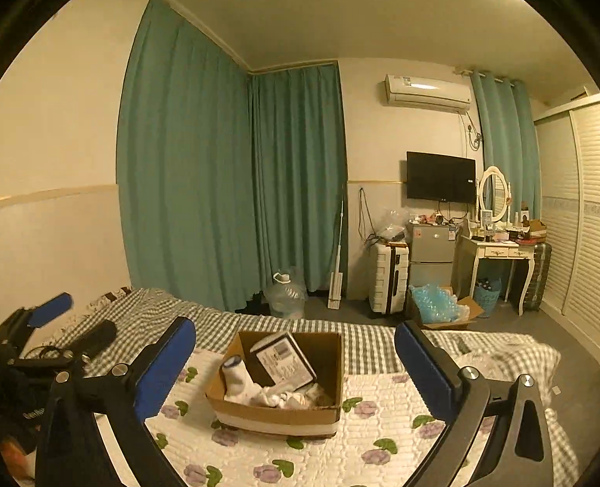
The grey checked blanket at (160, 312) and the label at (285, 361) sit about 55 cm from each other.
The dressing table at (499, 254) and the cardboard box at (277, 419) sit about 210 cm from each other.
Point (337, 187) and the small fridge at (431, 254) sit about 106 cm from each other.
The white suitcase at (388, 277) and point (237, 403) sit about 170 cm from each other.
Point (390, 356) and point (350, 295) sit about 185 cm from each other.
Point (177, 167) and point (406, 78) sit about 205 cm from each other.
